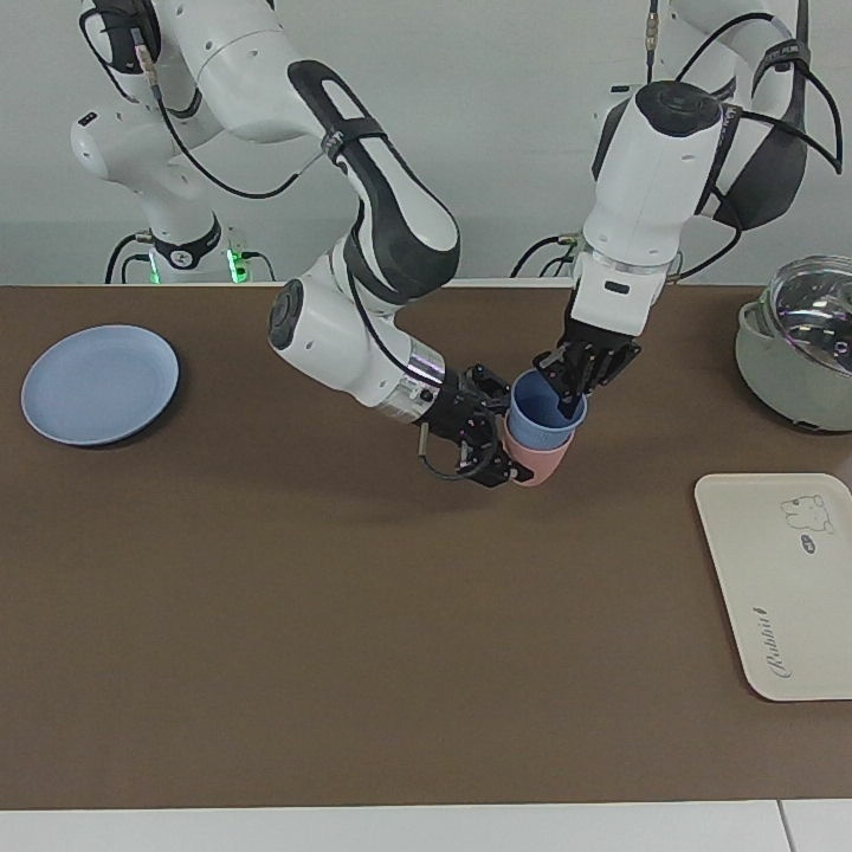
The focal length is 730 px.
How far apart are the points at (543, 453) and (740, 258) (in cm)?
155.8
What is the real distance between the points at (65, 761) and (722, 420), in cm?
96.8
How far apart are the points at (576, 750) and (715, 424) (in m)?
0.523
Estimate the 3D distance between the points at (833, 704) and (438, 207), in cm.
72.6
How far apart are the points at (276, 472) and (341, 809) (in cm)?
43.9
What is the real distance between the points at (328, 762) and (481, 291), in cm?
77.2
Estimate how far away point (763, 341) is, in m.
1.049
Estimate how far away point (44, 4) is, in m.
1.432
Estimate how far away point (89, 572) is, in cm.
93.0
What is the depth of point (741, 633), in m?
0.889
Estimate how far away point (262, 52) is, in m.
0.715
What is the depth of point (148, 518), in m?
0.974
